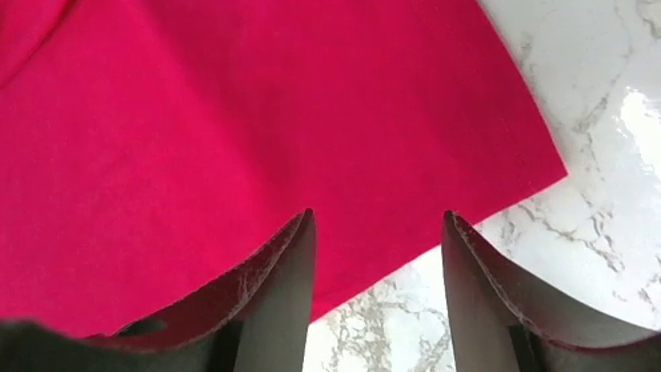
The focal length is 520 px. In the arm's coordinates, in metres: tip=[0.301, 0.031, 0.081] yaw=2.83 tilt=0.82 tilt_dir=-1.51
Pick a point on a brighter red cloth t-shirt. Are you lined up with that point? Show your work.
Brighter red cloth t-shirt: pixel (221, 36)
Spot straight below the gripper: (438, 186)
Offset right in the picture ≈ -0.099 m
Offset up in the picture ≈ 0.064 m
Picture right, in the arm's axes = (cos(yaw), sin(yaw)) = (cos(2.83), sin(2.83)) = (-0.952, 0.307)
Picture up, in the arm's axes = (-sin(yaw), cos(yaw)) = (-0.307, -0.952)
Move = offset right × picture right + offset up × picture up = -0.099 × (-0.952, 0.307) + 0.064 × (-0.307, -0.952) = (0.075, -0.091) m
Target = tip + move = (0.301, 0.031) + (0.075, -0.091) = (0.376, -0.060) m
Distance to move = √(0.075² + (-0.091)²) = 0.118 m
Lined up (within 0.02 m)? 0.118 ≥ 0.02, so no
